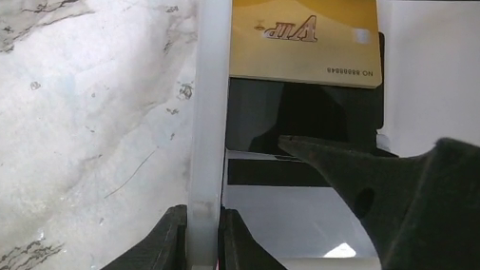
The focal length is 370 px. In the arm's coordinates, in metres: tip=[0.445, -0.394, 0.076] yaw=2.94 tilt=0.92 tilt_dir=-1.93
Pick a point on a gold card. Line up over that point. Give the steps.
Gold card: pixel (295, 33)
Spot straight below the gripper: (204, 219)
Gap right in the picture ~ 0.052 m
Gap up in the picture ~ 0.091 m
Picture right, in the arm's axes = (cos(yaw), sin(yaw)) = (cos(2.94), sin(2.94)) = (-0.980, 0.200)
Picture up, in the arm's axes = (-sin(yaw), cos(yaw)) = (-0.200, -0.980)
Move = gap right * picture right + gap up * picture up = 0.052 * (-0.980, 0.200) + 0.091 * (-0.200, -0.980) = (-0.069, -0.079) m
Goal = tip + move = (0.445, -0.394) + (-0.069, -0.079) = (0.376, -0.473) m
Length of the move = sqrt((-0.069)**2 + (-0.079)**2) = 0.105 m
Lined up before the move (within 0.02 m)? 0.105 >= 0.02, so no
